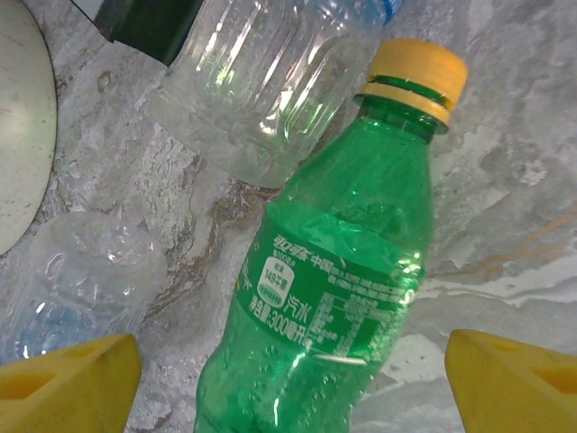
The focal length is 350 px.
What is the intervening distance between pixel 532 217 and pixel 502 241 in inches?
0.50

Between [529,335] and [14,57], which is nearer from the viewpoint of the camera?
[529,335]

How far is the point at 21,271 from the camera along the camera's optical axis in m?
0.266

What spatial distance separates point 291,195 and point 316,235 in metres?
0.017

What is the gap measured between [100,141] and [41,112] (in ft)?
0.158

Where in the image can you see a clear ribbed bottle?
[261, 82]

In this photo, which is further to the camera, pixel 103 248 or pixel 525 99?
pixel 103 248

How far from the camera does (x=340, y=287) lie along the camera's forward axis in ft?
0.321

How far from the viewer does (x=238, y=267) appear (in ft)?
0.593

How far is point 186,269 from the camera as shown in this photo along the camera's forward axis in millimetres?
197

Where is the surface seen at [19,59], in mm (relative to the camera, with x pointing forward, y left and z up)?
(221, 171, 100)

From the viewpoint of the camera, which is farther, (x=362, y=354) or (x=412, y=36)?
(x=412, y=36)

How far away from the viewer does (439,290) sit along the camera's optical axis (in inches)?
5.51

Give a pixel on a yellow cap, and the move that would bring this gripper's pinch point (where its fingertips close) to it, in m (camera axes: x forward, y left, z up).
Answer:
[419, 72], offset (0.008, -0.037, 0.077)

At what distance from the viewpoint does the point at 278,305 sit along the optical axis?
104mm

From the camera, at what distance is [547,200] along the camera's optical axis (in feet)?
0.407

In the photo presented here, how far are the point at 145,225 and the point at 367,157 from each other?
0.497 ft

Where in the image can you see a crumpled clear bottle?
(82, 271)

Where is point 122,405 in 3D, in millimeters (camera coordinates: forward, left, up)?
(85, 41, -46)

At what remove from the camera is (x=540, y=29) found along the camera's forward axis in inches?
4.88
